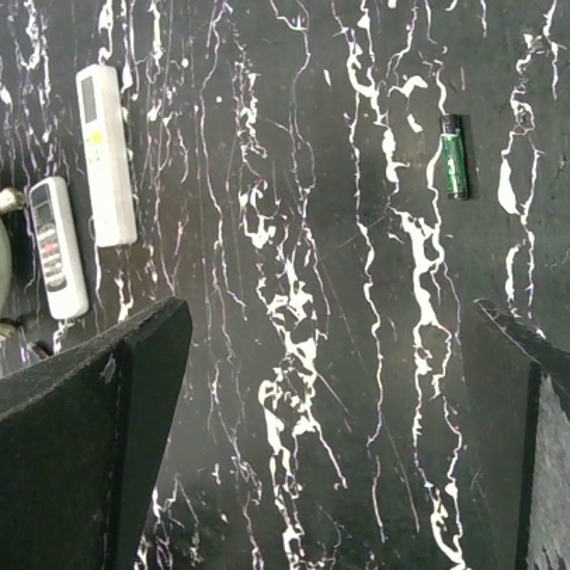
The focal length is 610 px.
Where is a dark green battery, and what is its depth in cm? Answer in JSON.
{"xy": [449, 121], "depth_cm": 31.2}
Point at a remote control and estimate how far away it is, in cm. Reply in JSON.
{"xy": [114, 219], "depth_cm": 49.9}
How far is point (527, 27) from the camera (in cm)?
28.3
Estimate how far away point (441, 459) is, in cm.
33.5
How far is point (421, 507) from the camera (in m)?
0.347
